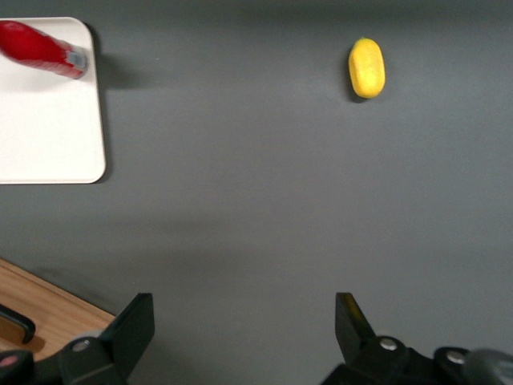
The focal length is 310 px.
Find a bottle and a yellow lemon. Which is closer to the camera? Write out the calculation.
Bottle: at (27, 46), depth ≈ 38.3 cm
Yellow lemon: at (365, 58), depth ≈ 45.2 cm
Depths: 38.3 < 45.2
Closer to the camera: bottle
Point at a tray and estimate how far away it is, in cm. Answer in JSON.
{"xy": [50, 128], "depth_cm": 52.4}
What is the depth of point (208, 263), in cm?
56.7
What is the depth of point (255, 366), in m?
0.606
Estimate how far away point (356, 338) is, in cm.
10.4
